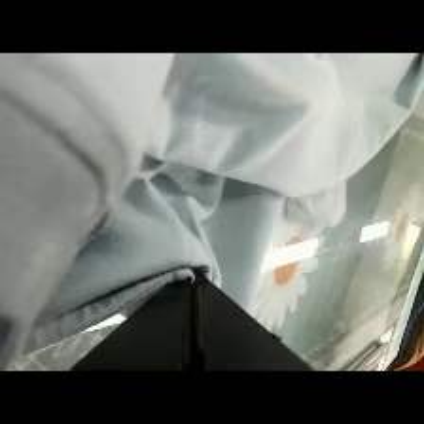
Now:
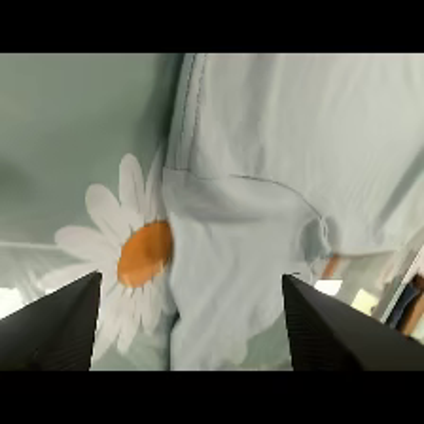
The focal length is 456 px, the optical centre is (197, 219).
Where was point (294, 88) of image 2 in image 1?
out of view
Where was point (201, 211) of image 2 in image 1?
out of view
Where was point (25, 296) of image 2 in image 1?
out of view
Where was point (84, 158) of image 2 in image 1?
out of view
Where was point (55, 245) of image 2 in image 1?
out of view
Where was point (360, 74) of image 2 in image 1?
out of view
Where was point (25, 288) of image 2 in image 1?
out of view
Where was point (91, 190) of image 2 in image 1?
out of view
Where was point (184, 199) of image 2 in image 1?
out of view
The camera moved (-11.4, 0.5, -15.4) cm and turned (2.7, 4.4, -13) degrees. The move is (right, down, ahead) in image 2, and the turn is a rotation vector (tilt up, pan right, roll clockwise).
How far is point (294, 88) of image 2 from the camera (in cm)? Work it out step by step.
In image 1: out of view, so can't triangulate
Estimated depth ≈ 27.8 cm
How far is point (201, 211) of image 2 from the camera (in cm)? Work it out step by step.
In image 1: out of view, so can't triangulate
Estimated depth ≈ 25.7 cm
